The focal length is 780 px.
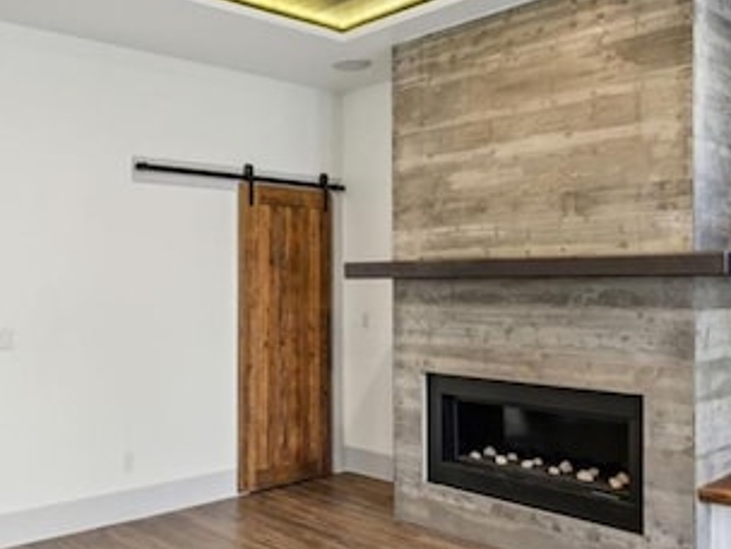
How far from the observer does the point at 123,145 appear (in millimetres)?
4765

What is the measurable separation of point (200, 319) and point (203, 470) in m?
1.03

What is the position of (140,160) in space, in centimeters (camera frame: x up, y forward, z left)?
(73, 484, 145)

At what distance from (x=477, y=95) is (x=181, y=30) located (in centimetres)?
177

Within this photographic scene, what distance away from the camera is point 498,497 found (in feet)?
14.5

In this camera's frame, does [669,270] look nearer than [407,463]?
Yes

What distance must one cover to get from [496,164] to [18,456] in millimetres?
3147

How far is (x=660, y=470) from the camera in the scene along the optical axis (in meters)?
3.83

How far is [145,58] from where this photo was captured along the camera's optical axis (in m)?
4.89

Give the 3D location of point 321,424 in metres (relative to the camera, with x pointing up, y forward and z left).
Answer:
(-1.16, 6.02, 0.37)

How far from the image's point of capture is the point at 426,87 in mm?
4769

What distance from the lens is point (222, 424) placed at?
5.33 m

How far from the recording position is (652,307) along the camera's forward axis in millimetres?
3843

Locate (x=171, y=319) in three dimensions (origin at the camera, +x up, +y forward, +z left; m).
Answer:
(-0.29, 5.04, 1.29)

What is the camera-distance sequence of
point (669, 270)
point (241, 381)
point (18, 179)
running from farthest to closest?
point (241, 381), point (18, 179), point (669, 270)

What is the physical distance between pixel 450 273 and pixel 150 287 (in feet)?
6.35

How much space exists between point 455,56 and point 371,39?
22.1 inches

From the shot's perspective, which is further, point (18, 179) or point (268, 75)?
point (268, 75)

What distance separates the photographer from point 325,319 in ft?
20.0

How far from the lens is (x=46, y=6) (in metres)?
3.97

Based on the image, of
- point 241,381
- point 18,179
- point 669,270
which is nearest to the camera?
point 669,270

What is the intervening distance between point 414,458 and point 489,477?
1.68 ft
